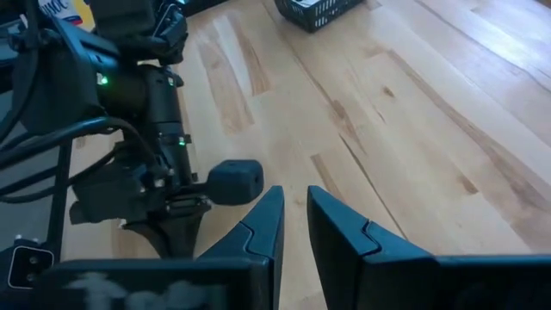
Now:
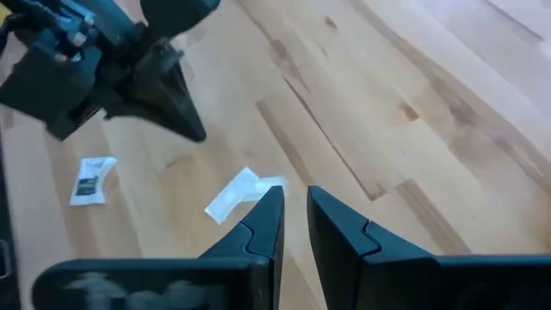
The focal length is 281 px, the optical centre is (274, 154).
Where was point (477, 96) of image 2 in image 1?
[542, 178]
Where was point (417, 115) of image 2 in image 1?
[475, 189]
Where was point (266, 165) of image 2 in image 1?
hidden
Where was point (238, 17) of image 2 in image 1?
[301, 78]
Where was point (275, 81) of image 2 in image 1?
[332, 138]
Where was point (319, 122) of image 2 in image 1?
[374, 183]
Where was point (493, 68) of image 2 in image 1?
out of view
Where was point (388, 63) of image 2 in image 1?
[446, 135]
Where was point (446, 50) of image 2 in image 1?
[506, 130]
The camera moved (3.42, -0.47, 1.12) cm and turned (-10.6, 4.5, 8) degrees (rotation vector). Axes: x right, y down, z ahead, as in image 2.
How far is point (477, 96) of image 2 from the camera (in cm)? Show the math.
Match in image 1: (542, 178)
Lens distortion: small
Without the rotation = (542, 178) rotated by (10.6, -4.5, -8) degrees = (503, 92)
Parallax in x = 503 - 477 = 26 px
Pixels from centre = 503 - 274 = 229 px
Depth = (focal length * move right - pixels from centre * move ahead) / parallax = (281 * 3.42 - 229 * 1.12) / 26 = (961.02 - 256.48) / 26 = 704.54 / 26 = 27.1 cm
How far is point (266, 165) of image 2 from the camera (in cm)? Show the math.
Match in image 1: hidden, so can't triangulate
Estimated depth ≈ 28.8 cm
